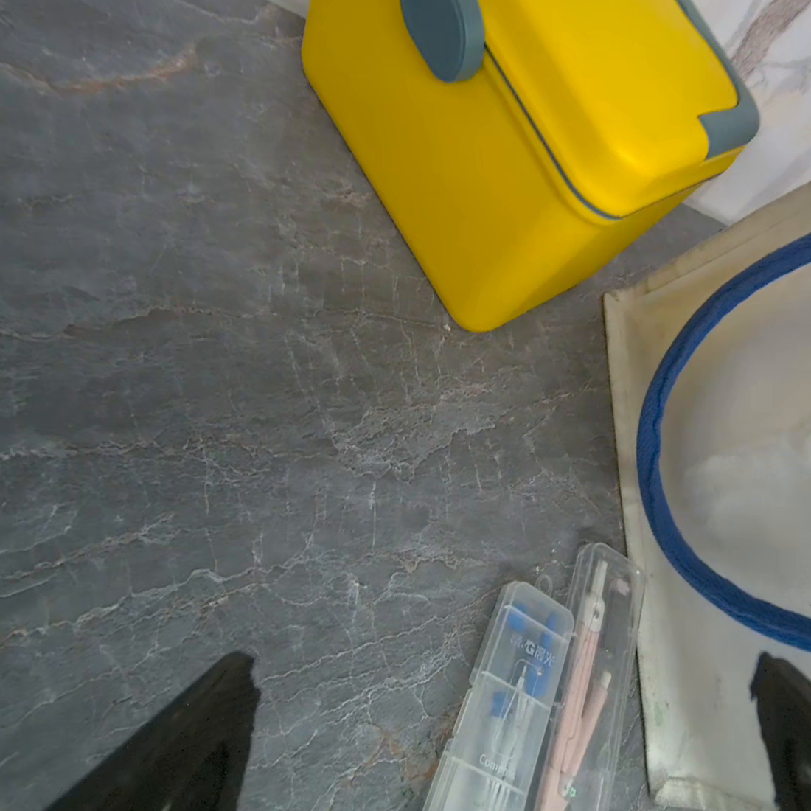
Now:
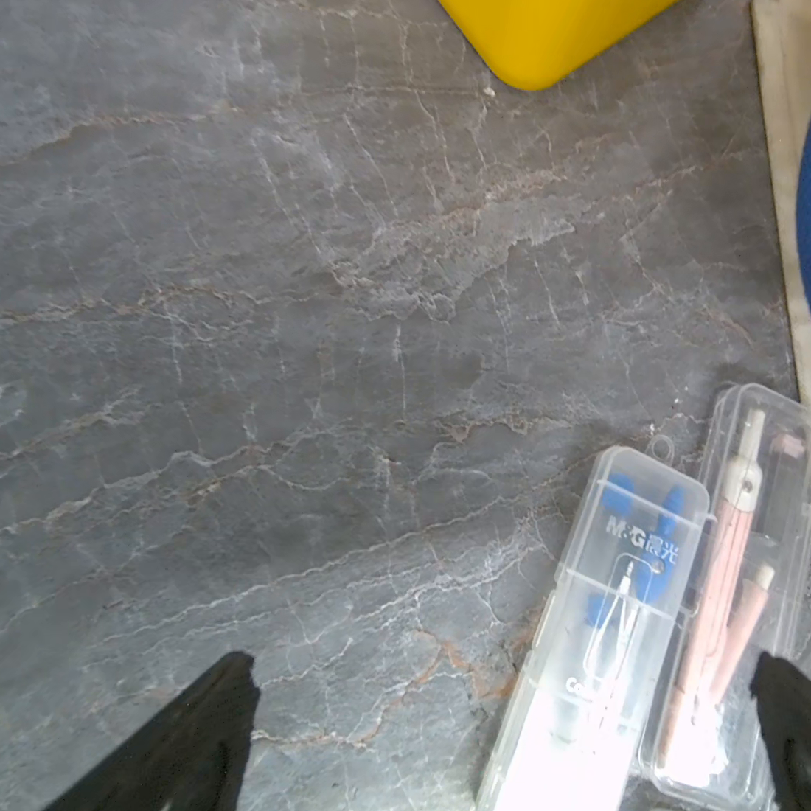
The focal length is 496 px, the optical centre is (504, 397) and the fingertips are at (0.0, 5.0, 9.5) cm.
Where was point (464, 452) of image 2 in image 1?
[412, 580]
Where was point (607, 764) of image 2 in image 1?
out of view
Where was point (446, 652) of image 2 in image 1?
[388, 742]
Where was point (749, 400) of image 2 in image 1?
[598, 554]
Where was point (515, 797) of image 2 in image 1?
out of view
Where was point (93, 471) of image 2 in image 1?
[124, 582]
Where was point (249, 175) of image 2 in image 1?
[280, 362]
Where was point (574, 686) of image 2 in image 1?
[484, 761]
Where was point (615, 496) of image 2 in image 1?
[516, 617]
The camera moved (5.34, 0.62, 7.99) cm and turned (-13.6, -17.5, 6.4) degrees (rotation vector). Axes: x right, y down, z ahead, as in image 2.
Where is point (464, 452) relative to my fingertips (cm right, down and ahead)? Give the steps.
Same point in image 1: (412, 580)
Lens distortion: small
Without the rotation = (412, 580) rotated by (13.6, 17.5, -6.4) degrees = (579, 454)
Shift in x = 579 - 464 = 115 px
Pixels from centre = 579 - 504 = 75 px
Depth = (focal length · move right - pixels from centre · move ahead) / shift = (496 · 5.34 - 75 · 7.99) / 115 = (2648.64 - 599.25) / 115 = 2049.39 / 115 = 17.8 cm
Right of the camera = (x - centre x) · depth / focal length = (464 - 504) · 17.8 / 496 = -1.4 cm
Down from the camera = (y - centre y) · depth / focal length = (452 - 397) · 17.8 / 496 = 2.0 cm
From the fingertips = (right, down, depth) - fingertips = (-1.4, 2.0, 17.8) - (0.0, 5.0, 9.5) = (-1.4, -3.0, 8.3) cm
Would closing now pinch that exact spot? no
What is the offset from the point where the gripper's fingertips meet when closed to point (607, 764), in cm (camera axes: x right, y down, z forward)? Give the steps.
Same point in image 1: out of view, so can't triangulate
Depth by eye ≈ 16.3 cm
Right of the camera ≈ 3.4 cm
Down from the camera ≈ 11.3 cm
From the fingertips = (right, down, depth) - fingertips = (3.4, 11.3, 16.3) - (0.0, 5.0, 9.5) = (3.4, 6.3, 6.8) cm
Would closing now pinch that exact spot? no
